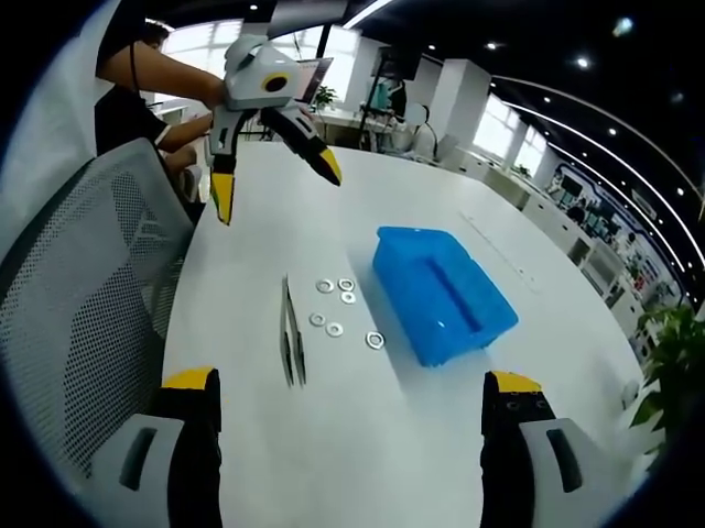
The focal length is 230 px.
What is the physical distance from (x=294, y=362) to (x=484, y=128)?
17.836ft

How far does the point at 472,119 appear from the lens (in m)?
3.262

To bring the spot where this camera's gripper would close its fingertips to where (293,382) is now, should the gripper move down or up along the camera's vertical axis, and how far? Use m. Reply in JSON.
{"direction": "down", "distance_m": 0.030}

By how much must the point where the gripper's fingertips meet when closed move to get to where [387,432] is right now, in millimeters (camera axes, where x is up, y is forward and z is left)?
(-69, 26, -22)

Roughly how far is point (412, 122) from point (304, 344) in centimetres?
255.9

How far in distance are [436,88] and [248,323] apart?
4891 millimetres

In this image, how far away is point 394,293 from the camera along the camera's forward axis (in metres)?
0.252

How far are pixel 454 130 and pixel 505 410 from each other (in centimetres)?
453.2

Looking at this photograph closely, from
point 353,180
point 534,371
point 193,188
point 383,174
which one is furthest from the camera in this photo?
point 193,188

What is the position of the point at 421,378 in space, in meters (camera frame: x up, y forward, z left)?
(-0.103, 0.195, -0.063)

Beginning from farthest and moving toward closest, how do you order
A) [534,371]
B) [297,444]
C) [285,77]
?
[534,371], [285,77], [297,444]

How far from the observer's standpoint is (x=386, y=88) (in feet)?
5.084

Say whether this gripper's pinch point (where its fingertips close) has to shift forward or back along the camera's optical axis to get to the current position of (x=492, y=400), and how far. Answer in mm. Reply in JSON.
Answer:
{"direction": "back", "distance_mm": 47}

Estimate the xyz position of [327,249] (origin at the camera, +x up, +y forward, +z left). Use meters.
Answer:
(0.027, 0.309, 0.035)

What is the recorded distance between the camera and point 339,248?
12.46 inches

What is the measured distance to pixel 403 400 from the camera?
17.6 cm

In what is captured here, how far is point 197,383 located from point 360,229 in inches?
12.66

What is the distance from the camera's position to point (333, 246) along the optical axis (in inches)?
12.39

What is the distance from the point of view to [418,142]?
6.878 ft

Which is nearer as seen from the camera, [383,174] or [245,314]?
[245,314]

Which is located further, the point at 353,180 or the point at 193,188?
the point at 193,188

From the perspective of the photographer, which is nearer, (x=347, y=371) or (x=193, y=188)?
(x=347, y=371)

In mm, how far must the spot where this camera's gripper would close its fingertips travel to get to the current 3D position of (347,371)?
69

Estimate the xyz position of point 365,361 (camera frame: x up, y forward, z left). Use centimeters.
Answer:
(-8.3, 19.9, -1.0)

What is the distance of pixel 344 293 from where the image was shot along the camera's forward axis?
10.05 inches

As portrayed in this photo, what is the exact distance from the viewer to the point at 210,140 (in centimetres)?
16.9

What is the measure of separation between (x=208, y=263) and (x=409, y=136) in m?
2.519
